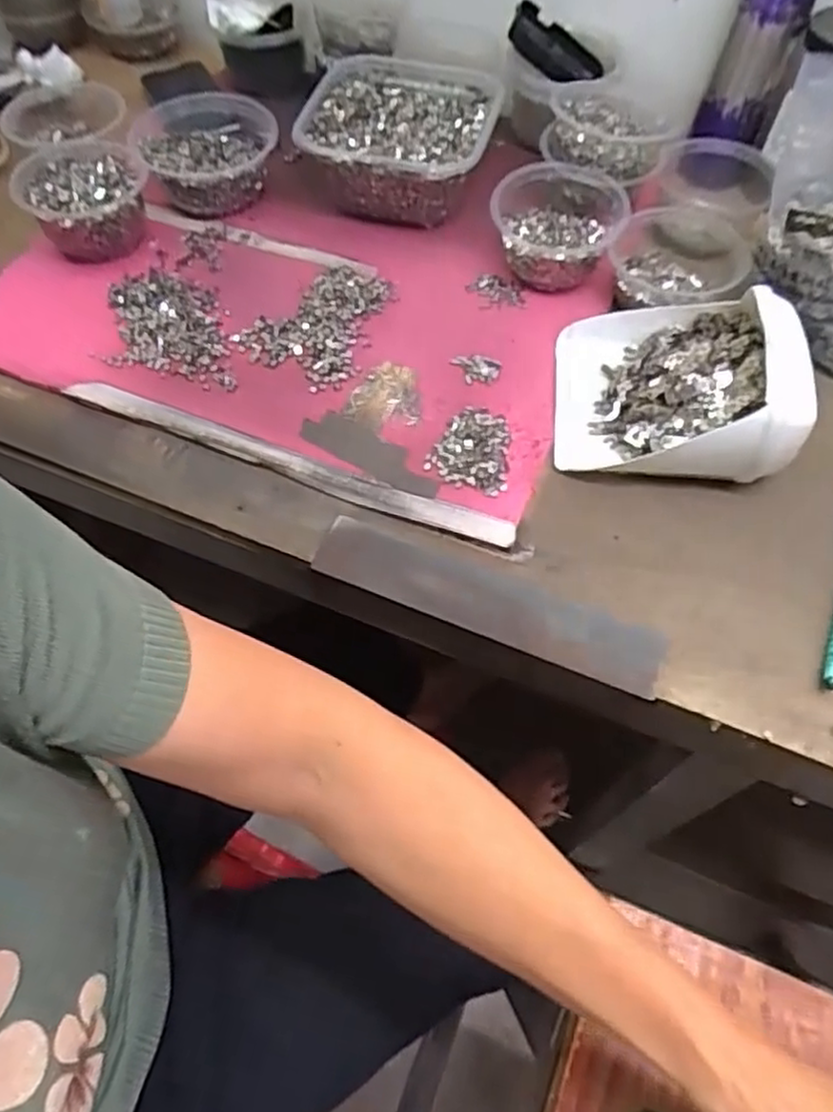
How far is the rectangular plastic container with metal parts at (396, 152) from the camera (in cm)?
70.1
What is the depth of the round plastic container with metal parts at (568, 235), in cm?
64.9
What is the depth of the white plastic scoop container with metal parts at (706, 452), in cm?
56.1
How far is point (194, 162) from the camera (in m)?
0.68
